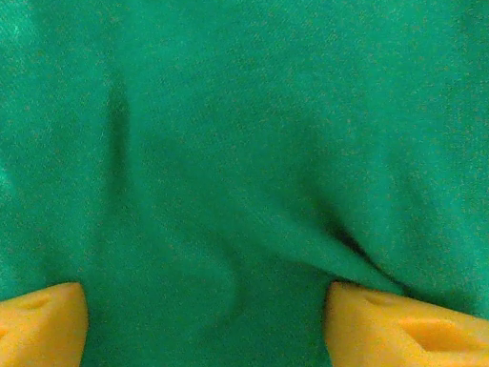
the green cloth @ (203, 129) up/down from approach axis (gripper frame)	up by 43 millimetres
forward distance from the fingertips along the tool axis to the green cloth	9 millimetres
